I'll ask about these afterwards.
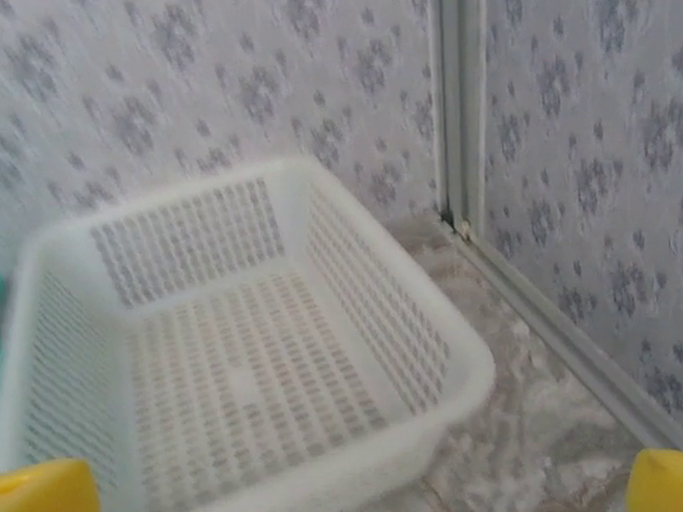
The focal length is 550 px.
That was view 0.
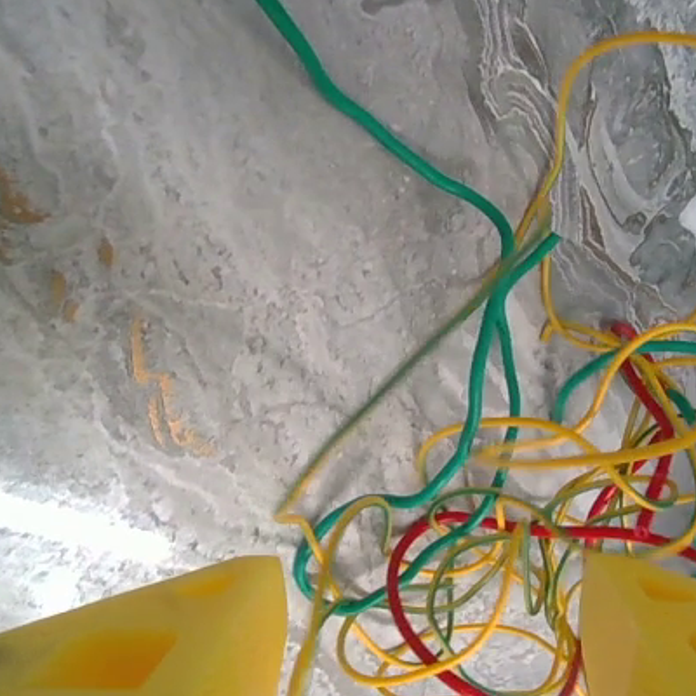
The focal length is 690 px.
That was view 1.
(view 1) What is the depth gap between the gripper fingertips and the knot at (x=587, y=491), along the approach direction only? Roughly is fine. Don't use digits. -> eleven centimetres
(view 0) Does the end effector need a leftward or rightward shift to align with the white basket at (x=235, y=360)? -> left
